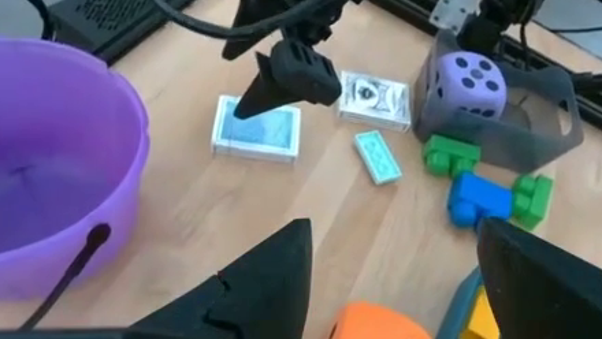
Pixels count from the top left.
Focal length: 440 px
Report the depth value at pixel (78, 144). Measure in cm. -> 41.1 cm
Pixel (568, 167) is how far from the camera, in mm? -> 568 mm
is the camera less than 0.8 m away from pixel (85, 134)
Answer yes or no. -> yes
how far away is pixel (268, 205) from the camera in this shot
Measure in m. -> 0.457 m
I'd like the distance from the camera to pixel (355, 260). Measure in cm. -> 44.3 cm
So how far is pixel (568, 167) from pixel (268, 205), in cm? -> 41.4 cm
